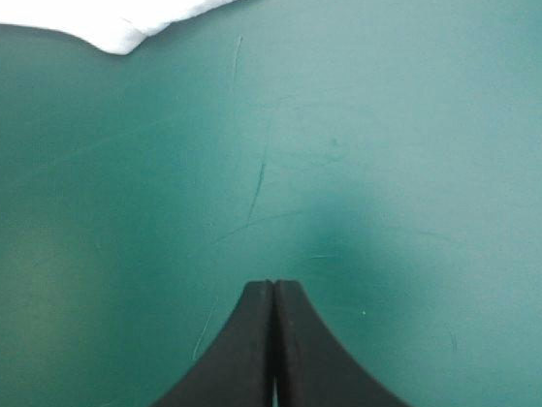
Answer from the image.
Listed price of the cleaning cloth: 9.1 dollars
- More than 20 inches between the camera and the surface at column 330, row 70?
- no
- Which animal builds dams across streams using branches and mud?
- A beaver
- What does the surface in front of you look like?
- It is a smooth green or teal surface with some scratches on it.
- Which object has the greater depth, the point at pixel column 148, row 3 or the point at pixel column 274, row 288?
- the point at pixel column 148, row 3
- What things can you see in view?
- White item, scratched surface, dark gripper
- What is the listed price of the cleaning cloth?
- 9.1 dollars
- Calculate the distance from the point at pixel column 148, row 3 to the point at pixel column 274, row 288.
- 6.5 inches
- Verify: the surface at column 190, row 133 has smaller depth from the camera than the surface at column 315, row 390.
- no
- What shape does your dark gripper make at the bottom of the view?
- It makes a roughly triangular shape that narrows toward the top.
